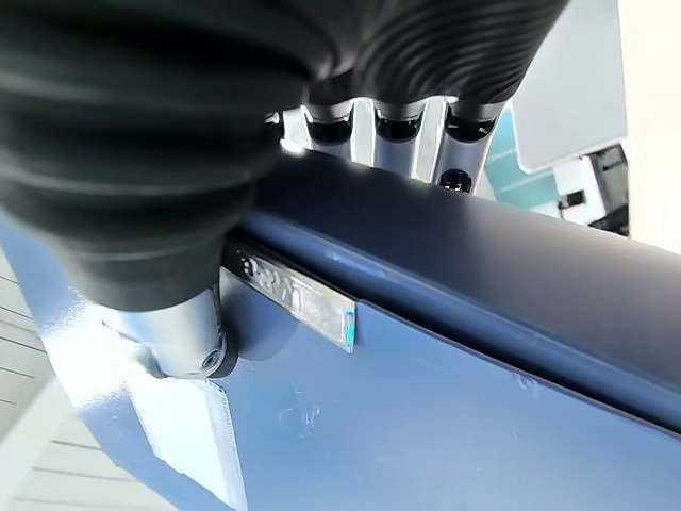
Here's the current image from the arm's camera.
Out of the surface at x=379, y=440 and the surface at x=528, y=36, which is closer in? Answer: The surface at x=528, y=36 is closer.
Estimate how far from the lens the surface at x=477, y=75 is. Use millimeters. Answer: Maybe 82 millimeters.
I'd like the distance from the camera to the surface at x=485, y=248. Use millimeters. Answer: It's about 92 millimeters away.
